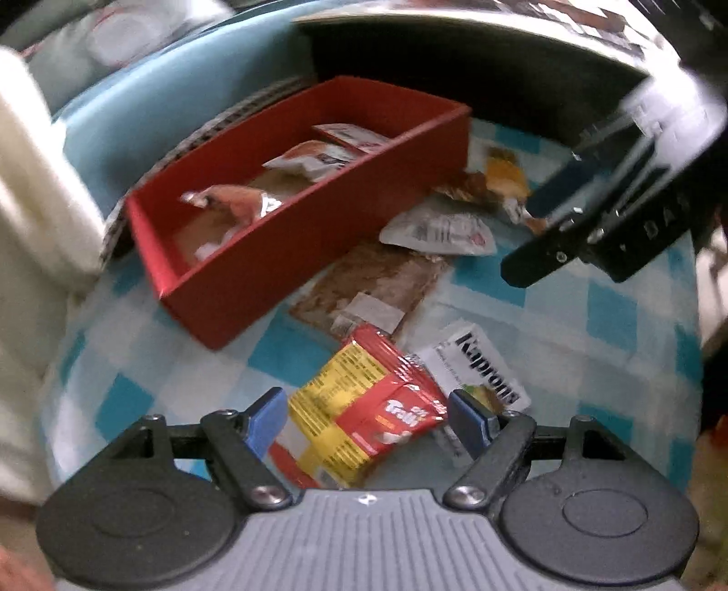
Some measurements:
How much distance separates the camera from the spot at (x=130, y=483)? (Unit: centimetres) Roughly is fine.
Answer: 5
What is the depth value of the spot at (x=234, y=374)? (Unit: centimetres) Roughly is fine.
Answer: 22
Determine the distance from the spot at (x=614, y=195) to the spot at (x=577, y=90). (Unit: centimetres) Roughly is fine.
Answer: 30
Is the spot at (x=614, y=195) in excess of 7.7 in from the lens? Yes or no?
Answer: no
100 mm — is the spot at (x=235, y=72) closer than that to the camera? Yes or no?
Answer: no
